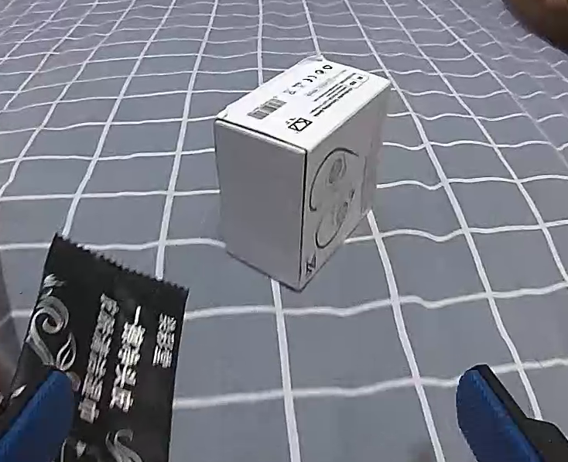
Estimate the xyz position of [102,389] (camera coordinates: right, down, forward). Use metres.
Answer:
(-0.059, 0.052, 0.142)

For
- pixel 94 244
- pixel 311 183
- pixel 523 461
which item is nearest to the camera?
pixel 523 461

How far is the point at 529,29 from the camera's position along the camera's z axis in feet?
1.575

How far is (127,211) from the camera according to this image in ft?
0.741

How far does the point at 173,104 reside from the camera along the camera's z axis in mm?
306

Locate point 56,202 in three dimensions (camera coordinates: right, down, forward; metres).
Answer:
(-0.119, -0.015, 0.229)

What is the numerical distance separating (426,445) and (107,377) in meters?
0.112

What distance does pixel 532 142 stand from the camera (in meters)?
0.290

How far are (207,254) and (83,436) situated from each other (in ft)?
0.328

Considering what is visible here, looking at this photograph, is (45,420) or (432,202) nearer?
(45,420)

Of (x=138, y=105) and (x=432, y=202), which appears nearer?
(x=432, y=202)

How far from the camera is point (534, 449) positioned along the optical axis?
0.076m

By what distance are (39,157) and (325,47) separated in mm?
251

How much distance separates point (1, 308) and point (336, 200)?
5.39 inches

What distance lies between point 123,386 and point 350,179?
0.118 meters

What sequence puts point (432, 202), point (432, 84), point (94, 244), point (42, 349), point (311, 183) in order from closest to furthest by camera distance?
point (42, 349) < point (311, 183) < point (94, 244) < point (432, 202) < point (432, 84)

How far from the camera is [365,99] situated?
177mm

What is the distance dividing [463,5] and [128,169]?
0.485m

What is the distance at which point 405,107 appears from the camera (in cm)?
31.3

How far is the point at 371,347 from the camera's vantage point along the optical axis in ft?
0.583

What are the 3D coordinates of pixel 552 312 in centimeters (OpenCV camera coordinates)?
(12.4, 3.6, 19.3)

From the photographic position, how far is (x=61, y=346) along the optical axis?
0.454 ft
